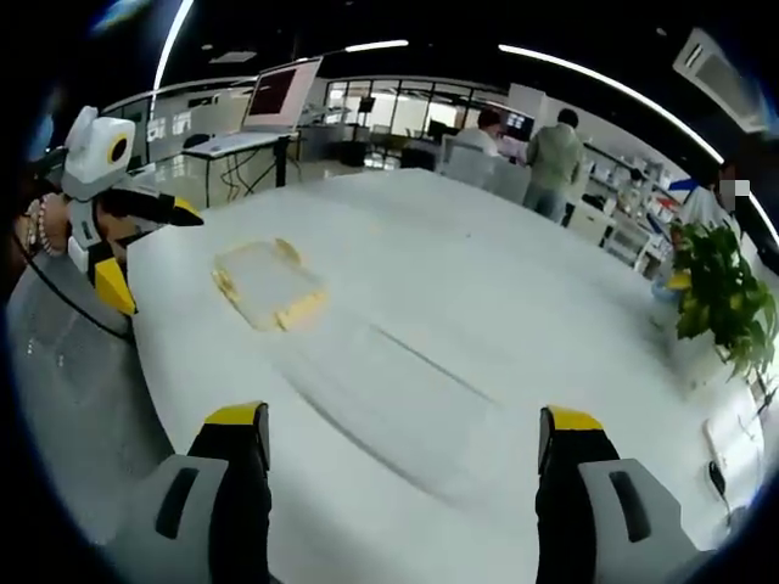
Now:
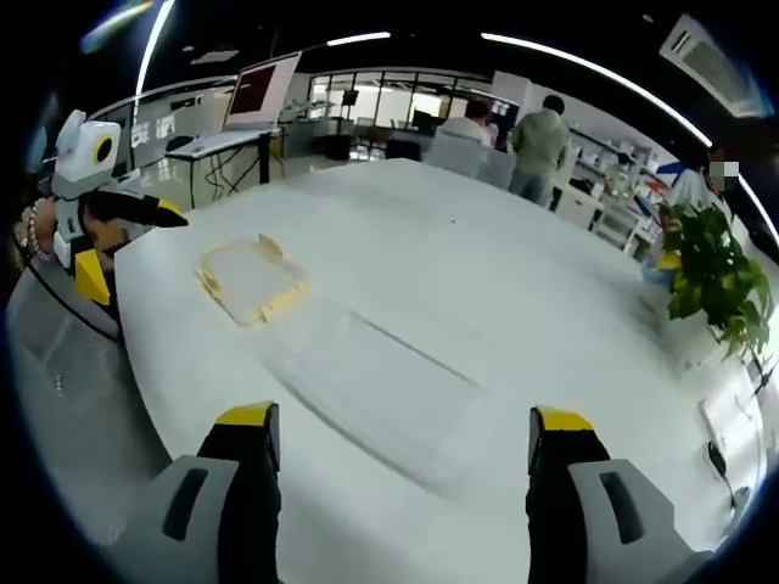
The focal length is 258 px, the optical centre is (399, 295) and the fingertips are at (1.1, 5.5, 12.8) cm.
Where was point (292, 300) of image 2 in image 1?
[310, 307]
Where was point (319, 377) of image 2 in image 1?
[335, 386]
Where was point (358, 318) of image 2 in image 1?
[375, 328]
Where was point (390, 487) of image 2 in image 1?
[400, 497]
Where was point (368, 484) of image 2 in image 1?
[378, 494]
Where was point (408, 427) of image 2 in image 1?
[421, 439]
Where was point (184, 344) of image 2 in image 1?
[197, 346]
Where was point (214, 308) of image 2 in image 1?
[230, 311]
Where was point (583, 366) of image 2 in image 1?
[592, 381]
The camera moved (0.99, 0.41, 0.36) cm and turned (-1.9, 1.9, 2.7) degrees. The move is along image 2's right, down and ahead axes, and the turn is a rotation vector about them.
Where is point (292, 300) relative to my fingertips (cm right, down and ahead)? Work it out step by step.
Match in image 1: (310, 307)
Lens distortion: small
Without the rotation = (310, 307) rotated by (1.9, -1.9, -2.7) degrees = (301, 303)
Disparity in x = 301 - 292 = 9 px, too small to triangulate
Depth by eye ~ 28.0 cm
Right of the camera ~ -12.3 cm
Down from the camera ~ 0.5 cm
From the fingertips = (right, down, depth) - fingertips = (-12.3, 0.5, 28.0) - (1.1, 5.5, 12.8) = (-13.4, -5.0, 15.2) cm
Between the fingers? no
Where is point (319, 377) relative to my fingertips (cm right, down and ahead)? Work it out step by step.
Match in image 1: (335, 386)
Lens distortion: too large to triangulate
Depth by eye ~ 21.1 cm
Right of the camera ~ -7.0 cm
Down from the camera ~ 7.2 cm
From the fingertips = (right, down, depth) - fingertips = (-7.0, 7.2, 21.1) - (1.1, 5.5, 12.8) = (-8.1, 1.7, 8.3) cm
Between the fingers? no
